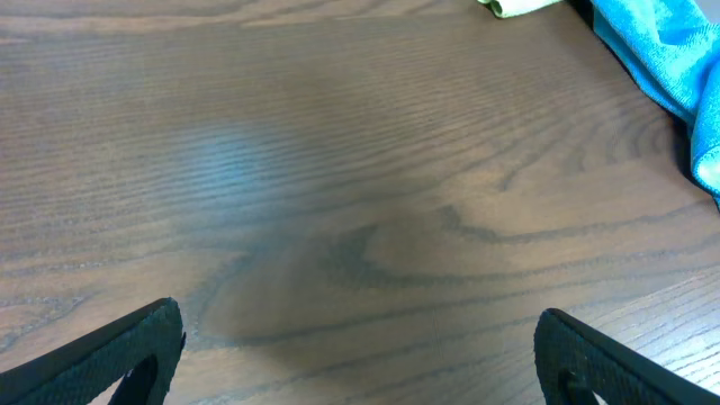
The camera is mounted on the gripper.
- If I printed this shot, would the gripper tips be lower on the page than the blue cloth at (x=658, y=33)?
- Yes.
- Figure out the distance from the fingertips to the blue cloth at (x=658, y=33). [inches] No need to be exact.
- The blue cloth at (x=658, y=33) is 16 in away.
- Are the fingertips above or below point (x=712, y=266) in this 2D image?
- In the 2D image, the fingertips are below point (x=712, y=266).
